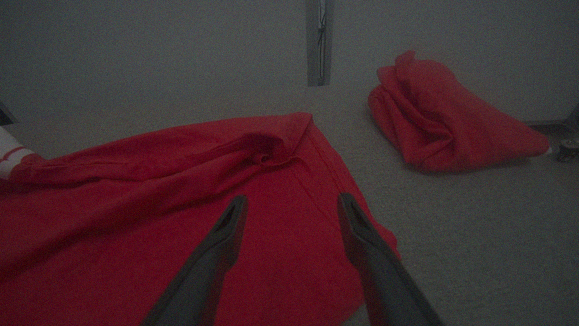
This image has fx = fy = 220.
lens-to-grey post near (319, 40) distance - 59.8 centimeters.
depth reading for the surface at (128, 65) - 60.5 centimeters.
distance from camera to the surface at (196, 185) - 17.1 centimeters.
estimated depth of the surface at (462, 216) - 16.7 centimeters.
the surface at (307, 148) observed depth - 22.0 centimeters.
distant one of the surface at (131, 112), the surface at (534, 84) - The surface at (534, 84).
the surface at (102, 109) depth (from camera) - 35.7 centimeters.
